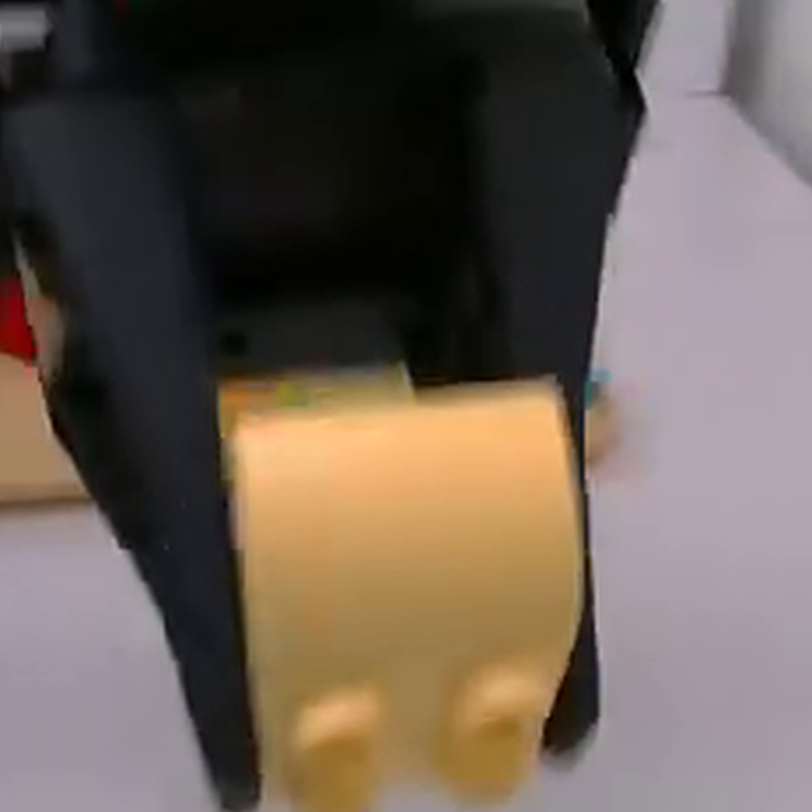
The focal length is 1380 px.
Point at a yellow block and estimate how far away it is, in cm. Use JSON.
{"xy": [407, 582], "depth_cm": 12.4}
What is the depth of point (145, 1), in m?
0.174
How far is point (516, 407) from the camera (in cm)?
13.3
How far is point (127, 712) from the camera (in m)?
0.442
